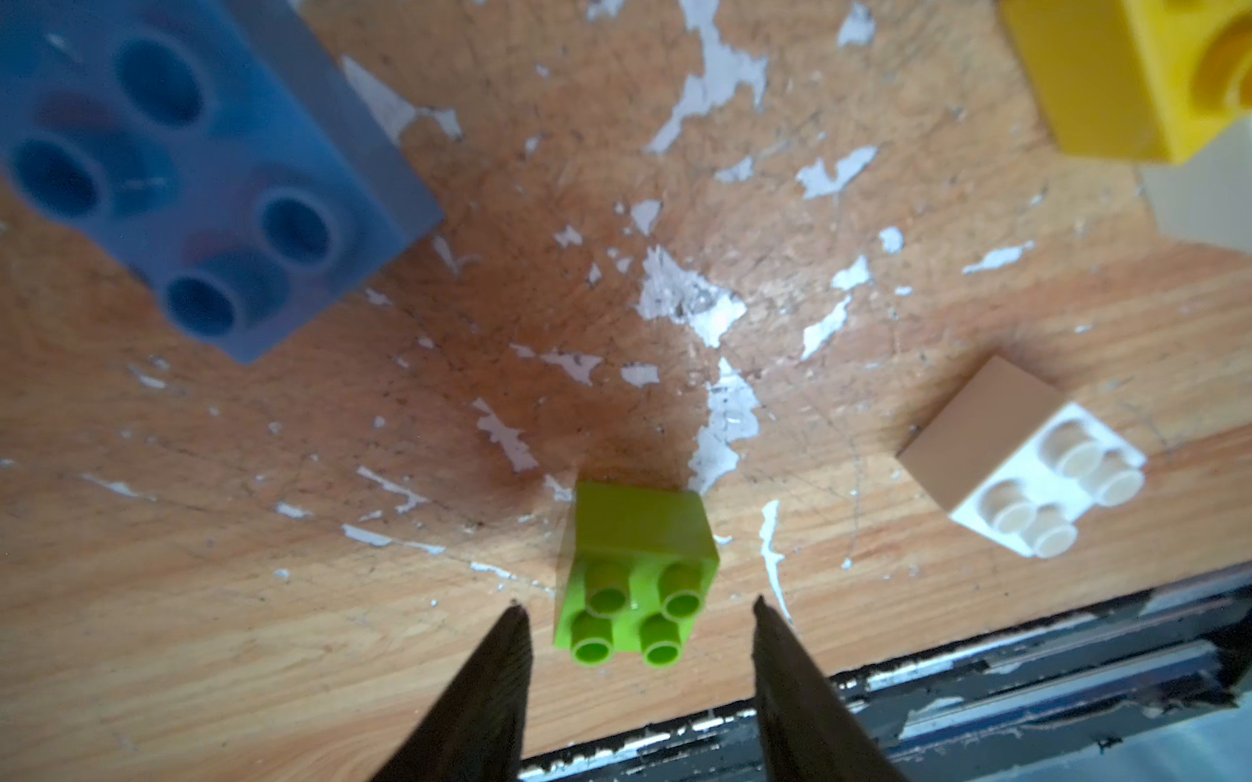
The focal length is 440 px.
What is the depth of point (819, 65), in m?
0.071
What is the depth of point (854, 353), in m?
0.097
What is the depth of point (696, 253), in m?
0.083
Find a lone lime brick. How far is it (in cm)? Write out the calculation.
Position in the image: (636, 569)
Opposite edges: (570, 571), (710, 586)
Size in pixels = sqrt((710 - 570)^2 + (586 - 571)^2) = 141 px
Actual size ≈ 3.0 cm
Depth = focal length * actual size / size in pixels = 440 * 3.0 / 141 = 9.4 cm
